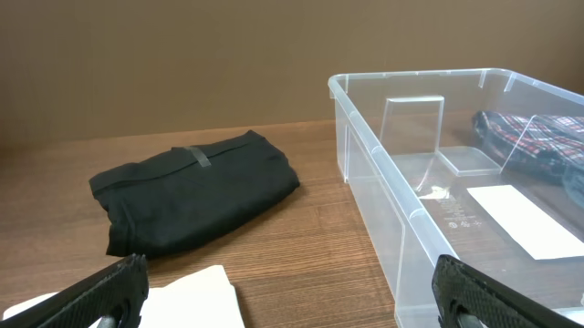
<question>Guess the length of the black garment. I need it in inches. Return JSON.</question>
<answer>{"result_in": 8.7}</answer>
<question>The black garment or the container, farther from camera? Return JSON.</question>
<answer>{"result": "container"}</answer>
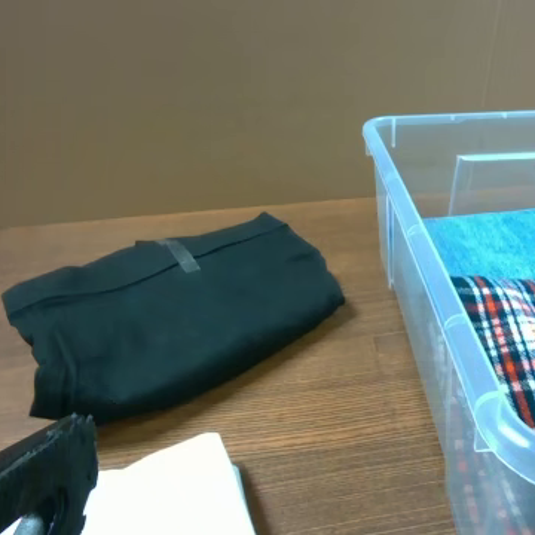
<question>The container or the black garment located at column 144, row 327, farther from camera? Return JSON.</question>
<answer>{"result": "container"}</answer>
